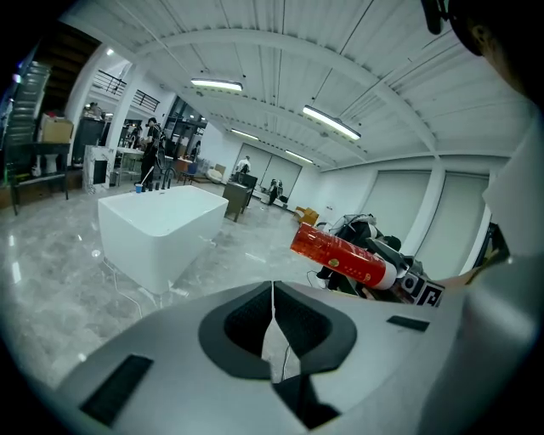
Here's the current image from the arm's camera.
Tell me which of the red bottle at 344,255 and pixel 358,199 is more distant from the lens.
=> pixel 358,199
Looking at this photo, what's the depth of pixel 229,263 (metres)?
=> 1.482
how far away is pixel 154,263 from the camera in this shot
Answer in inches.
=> 25.7
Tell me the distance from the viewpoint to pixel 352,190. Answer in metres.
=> 3.359
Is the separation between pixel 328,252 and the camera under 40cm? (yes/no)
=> yes
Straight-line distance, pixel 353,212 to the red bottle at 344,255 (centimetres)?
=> 351.8
